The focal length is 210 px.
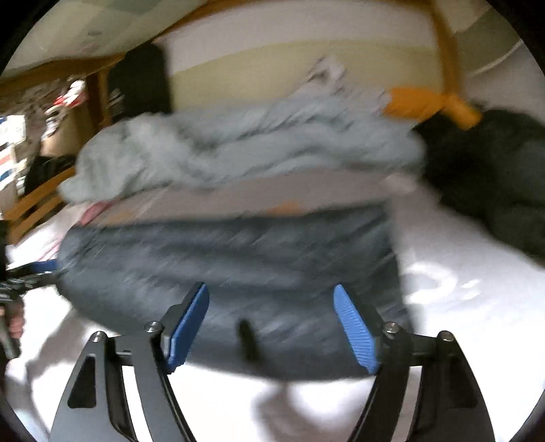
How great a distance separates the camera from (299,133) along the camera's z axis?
595 millimetres

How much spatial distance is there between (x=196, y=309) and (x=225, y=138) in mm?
666

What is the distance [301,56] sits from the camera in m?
0.710

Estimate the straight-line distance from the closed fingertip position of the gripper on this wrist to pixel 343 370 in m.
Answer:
0.124

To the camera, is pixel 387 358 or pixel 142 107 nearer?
pixel 387 358

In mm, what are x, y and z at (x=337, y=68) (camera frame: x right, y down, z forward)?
(245, -604, 586)

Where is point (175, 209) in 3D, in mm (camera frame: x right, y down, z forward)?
(-275, -57, 554)

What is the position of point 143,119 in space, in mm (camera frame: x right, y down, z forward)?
(-545, -469, 675)

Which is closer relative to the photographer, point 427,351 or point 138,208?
point 427,351

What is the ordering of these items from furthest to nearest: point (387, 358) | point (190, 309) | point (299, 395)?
point (299, 395) > point (190, 309) > point (387, 358)

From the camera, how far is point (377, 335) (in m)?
0.067

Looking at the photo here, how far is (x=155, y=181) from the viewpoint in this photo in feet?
2.366

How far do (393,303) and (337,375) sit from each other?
0.103 meters

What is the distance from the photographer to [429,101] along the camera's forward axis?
54.1 centimetres

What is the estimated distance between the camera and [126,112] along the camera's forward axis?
0.883 meters

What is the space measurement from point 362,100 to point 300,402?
877 millimetres

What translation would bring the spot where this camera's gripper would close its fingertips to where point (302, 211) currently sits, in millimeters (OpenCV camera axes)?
(62, -74, 306)

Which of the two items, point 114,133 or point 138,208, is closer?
point 138,208

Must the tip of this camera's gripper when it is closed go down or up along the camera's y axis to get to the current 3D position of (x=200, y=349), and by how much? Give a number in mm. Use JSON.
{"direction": "down", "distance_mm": 94}

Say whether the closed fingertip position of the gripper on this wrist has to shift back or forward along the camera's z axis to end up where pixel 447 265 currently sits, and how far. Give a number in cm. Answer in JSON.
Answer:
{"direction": "forward", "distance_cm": 9.1}

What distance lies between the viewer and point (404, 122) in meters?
0.605

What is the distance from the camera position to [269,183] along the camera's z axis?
0.580m

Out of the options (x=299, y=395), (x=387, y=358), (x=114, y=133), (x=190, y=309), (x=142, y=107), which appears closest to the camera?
(x=387, y=358)

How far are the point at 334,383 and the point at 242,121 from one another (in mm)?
688

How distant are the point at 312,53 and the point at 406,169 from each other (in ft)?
2.224

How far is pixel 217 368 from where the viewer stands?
17.8 cm

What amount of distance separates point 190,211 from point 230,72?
76.8cm
